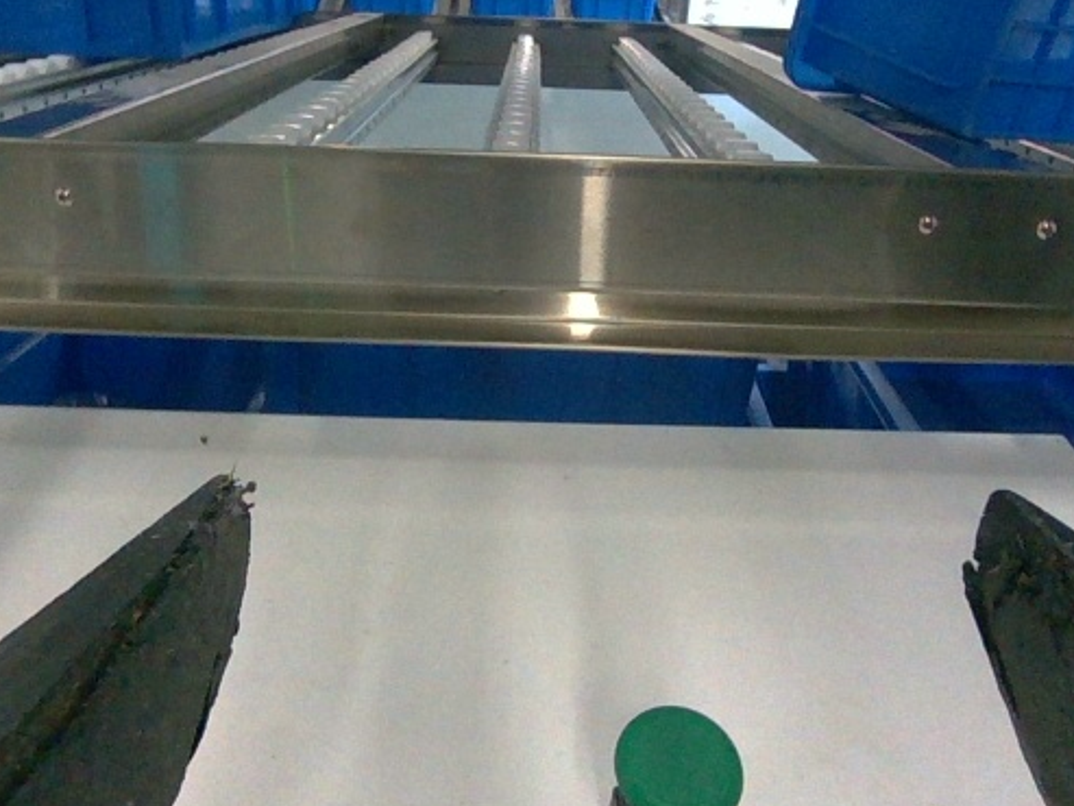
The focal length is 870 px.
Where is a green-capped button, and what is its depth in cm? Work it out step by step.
Pixel: (680, 759)
Edges: (615, 761), (741, 761)
Size in the image = 741 - 615 = 126 px
Physical size ≈ 3.9 cm
Distance from the camera = focal length * physical size / size in the image = 870 * 3.9 / 126 = 26.9 cm
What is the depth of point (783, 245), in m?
0.418
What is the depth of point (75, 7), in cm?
86.9
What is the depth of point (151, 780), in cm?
8.1
